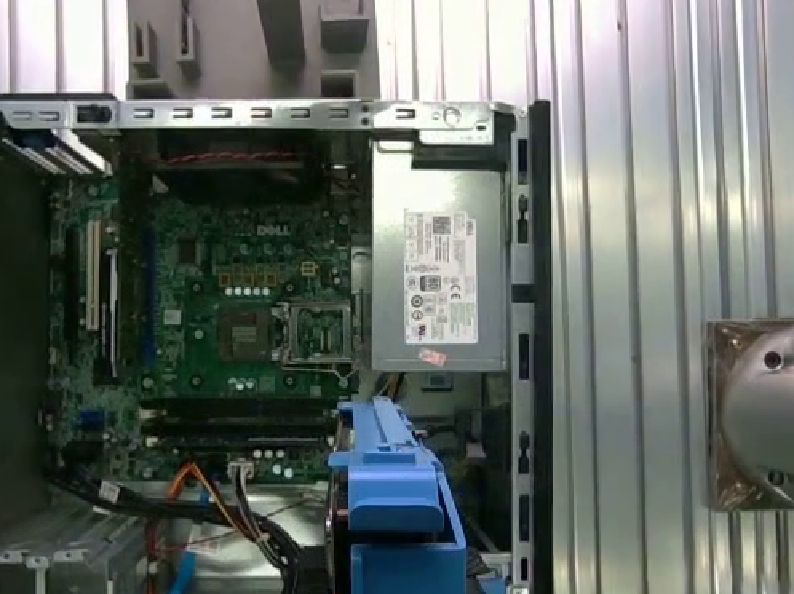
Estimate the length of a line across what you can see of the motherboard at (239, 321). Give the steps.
True size ≈ 24.6 cm
Edges: (52, 320), (359, 323)
Size in the image = √((359 - 52)² + (323 - 320)²) = 307 px
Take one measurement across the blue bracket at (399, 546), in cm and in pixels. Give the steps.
True size ≈ 2.2 cm
Edges: (351, 551), (464, 540)
Size in the image = √((464 - 351)² + (551 - 540)²) = 114 px
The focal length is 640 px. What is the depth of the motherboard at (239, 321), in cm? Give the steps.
Distance from the camera = focal length · true size / size in the image = 640 · 24.6 / 307 = 51.3 cm
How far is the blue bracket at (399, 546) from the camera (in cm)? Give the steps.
Distance from the camera = focal length · true size / size in the image = 640 · 2.2 / 114 = 12.4 cm
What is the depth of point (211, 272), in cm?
50.9
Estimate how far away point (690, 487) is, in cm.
53.3
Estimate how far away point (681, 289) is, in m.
0.536
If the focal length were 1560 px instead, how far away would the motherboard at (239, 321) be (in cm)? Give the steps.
Distance from the camera = focal length · true size / size in the image = 1560 · 24.6 / 307 = 125.0 cm
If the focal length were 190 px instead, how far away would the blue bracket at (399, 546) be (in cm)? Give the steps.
Distance from the camera = focal length · true size / size in the image = 190 · 2.2 / 114 = 3.7 cm
